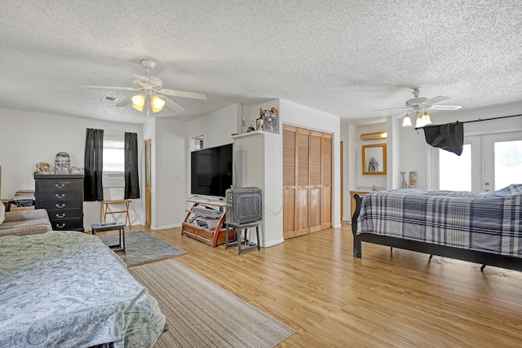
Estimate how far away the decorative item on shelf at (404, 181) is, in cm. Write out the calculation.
Opposite edges: (403, 171), (404, 188)
True span: about 38.0 cm
Span in pixels = sqrt((404 - 403)^2 + (188 - 171)^2) = 17 px
Focal length: about 260 px
Distance from the camera = focal length * true span / span in pixels = 260 * 38.0 / 17 = 581.2 cm
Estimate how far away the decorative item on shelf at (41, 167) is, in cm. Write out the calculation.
Opposite edges: (35, 168), (50, 168)
True span: about 30.2 cm
Span in pixels = 50 - 35 = 15 px
Distance from the camera = focal length * true span / span in pixels = 260 * 30.2 / 15 = 523.5 cm
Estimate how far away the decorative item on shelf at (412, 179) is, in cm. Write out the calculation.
Opposite edges: (413, 171), (412, 188)
True span: about 37.1 cm
Span in pixels = sqrt((413 - 412)^2 + (188 - 171)^2) = 17 px
Distance from the camera = focal length * true span / span in pixels = 260 * 37.1 / 17 = 567.4 cm
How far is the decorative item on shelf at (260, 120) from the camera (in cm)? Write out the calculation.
Opposite edges: (260, 108), (258, 130)
True span: about 36.1 cm
Span in pixels = sqrt((260 - 258)^2 + (130 - 108)^2) = 22 px
Distance from the camera = focal length * true span / span in pixels = 260 * 36.1 / 22 = 426.6 cm
